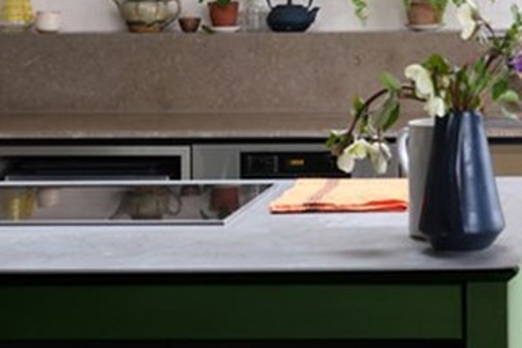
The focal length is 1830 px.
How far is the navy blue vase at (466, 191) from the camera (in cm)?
329.9
